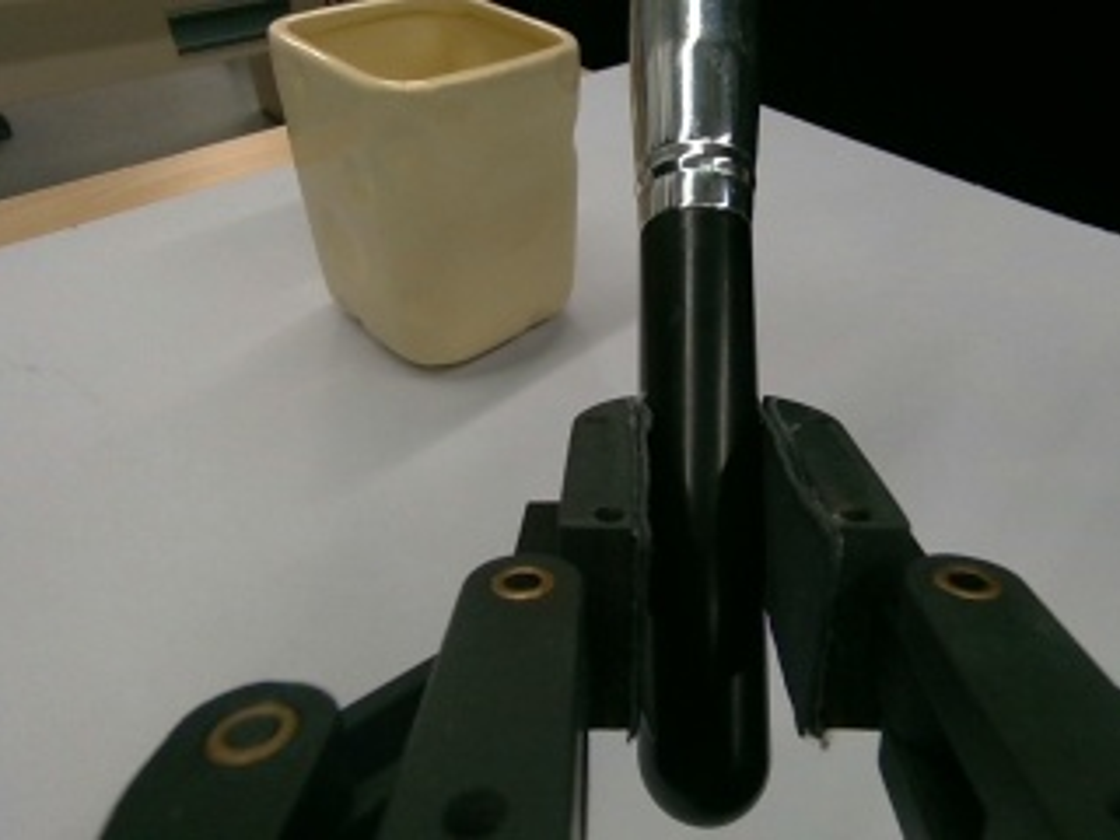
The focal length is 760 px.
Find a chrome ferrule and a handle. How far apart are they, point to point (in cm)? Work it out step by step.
Chrome ferrule: pixel (691, 106), depth ≈ 9.4 cm
Handle: pixel (698, 526), depth ≈ 8.6 cm
Gap in the image plane ≈ 5.1 cm
Depth gap = 9.4 − 8.6 = 0.8 cm
Total distance = √(gap in the image plane² + depth gap²) = √(5.1² + 0.8²) = 5.2 cm
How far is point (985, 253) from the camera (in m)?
0.388
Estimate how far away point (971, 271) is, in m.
0.376
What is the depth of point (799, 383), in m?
0.302
